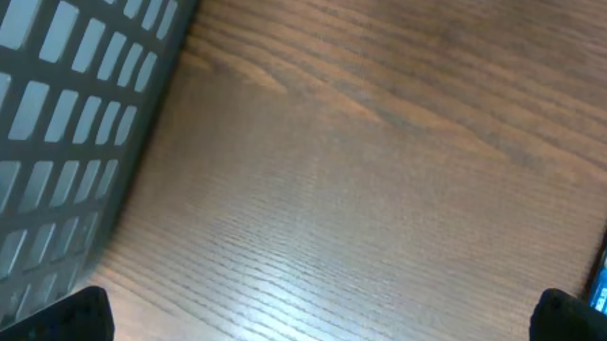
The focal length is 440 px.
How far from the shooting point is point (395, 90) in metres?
0.305

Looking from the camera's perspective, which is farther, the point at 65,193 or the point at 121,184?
the point at 121,184

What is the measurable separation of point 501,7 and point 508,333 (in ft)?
0.725

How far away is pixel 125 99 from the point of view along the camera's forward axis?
285 mm

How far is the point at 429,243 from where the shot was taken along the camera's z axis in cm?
30.1

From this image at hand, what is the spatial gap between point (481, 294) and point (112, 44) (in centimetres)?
27.9

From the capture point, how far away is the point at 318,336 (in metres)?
0.312

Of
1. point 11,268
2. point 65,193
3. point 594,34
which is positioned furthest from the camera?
point 594,34

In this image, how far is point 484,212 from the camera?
29.5 centimetres

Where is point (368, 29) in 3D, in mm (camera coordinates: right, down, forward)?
(46, -100, 308)

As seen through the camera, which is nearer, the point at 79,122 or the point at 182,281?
the point at 79,122

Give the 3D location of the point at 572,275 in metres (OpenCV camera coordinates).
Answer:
(0.178, 0.069, 0.286)

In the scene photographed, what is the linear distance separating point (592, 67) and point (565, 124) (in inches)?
1.66

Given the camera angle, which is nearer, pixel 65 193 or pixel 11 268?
pixel 11 268

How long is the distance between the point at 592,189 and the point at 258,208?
227mm

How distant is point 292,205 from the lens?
1.036 ft

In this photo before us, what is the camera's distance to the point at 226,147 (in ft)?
1.062

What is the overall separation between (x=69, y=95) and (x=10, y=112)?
0.126 ft

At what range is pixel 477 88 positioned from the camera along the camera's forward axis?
296mm

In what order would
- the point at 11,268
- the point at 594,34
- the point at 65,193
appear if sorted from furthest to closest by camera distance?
the point at 594,34 > the point at 65,193 > the point at 11,268

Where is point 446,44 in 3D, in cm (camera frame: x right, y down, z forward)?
(9.9, -8.8, 29.9)

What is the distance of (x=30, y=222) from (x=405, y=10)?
0.267 meters

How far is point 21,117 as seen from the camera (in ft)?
0.675
